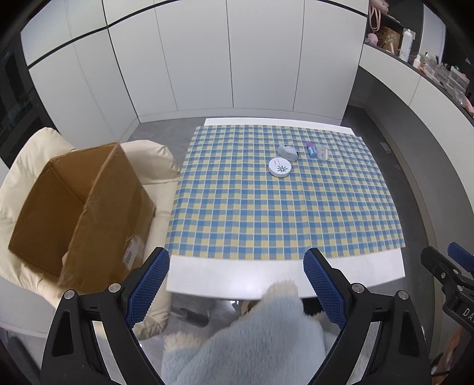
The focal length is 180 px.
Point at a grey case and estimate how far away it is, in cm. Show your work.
Pixel: (287, 152)
Edges: (277, 147), (298, 157)
Size in pixels = √((298 − 277)² + (157 − 147)²) = 23 px
Physical size ≈ 6.0 cm
Distance = focal length × physical size ÷ size in pixels = 180 × 6.0 ÷ 23 = 47.0 cm
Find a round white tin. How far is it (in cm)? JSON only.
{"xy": [280, 168], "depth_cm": 42.3}
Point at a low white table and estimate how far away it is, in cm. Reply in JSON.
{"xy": [284, 277], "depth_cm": 30.6}
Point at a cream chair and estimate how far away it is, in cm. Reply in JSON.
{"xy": [154, 160], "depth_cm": 44.5}
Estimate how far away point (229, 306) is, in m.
0.669
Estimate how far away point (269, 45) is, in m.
0.828
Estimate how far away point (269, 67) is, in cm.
96.5
